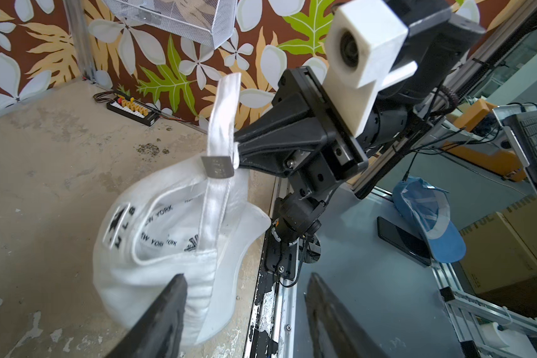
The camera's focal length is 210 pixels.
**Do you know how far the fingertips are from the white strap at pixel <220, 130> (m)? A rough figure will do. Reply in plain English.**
0.08 meters away.

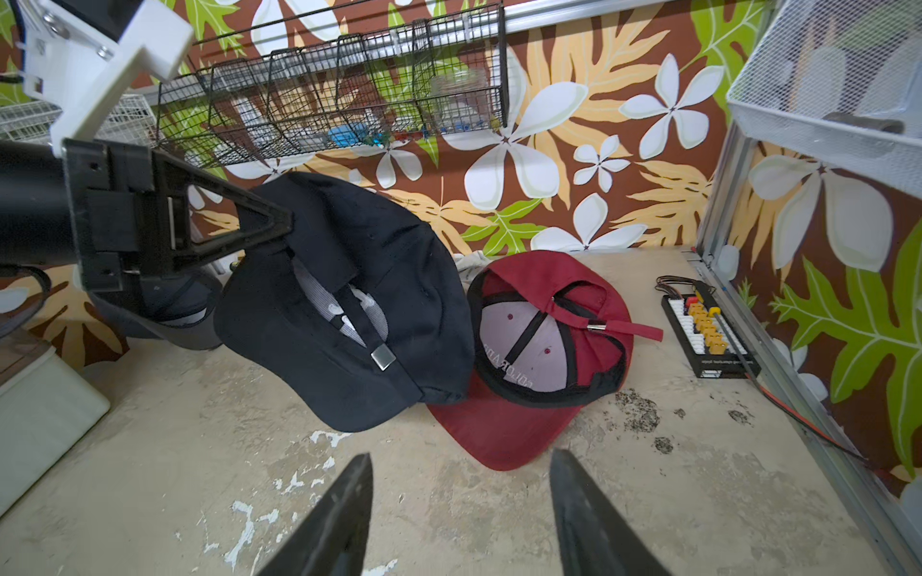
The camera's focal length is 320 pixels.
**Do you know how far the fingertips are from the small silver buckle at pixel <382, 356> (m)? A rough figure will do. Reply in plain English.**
0.20 meters away.

